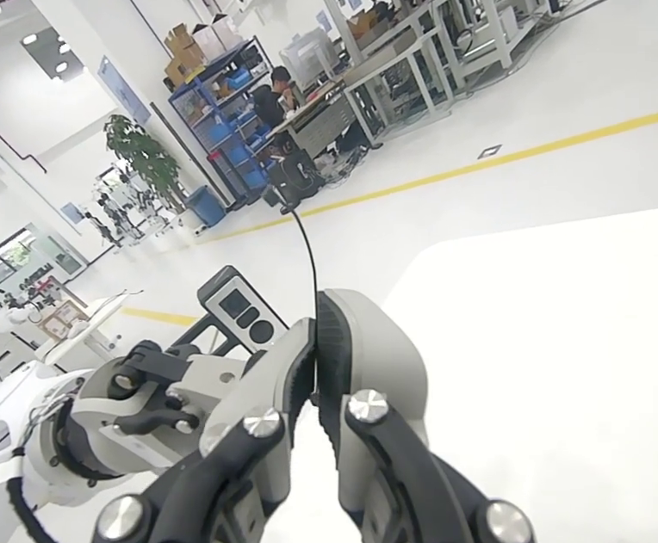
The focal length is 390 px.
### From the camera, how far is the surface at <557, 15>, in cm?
From the viewpoint of this photo, the surface at <557, 15> is 402.8cm away.

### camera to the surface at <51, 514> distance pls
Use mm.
The camera is separated from the surface at <51, 514> by 1933mm.

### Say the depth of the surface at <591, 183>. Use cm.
Measured from the camera, the surface at <591, 183> is 177.3cm away.

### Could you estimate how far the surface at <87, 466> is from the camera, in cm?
The camera sees the surface at <87, 466> at a depth of 20.1cm.

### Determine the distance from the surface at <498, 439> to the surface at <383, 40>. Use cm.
Straight-line distance, the surface at <498, 439> to the surface at <383, 40>: 431.9cm.

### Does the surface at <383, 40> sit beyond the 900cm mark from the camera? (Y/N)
N

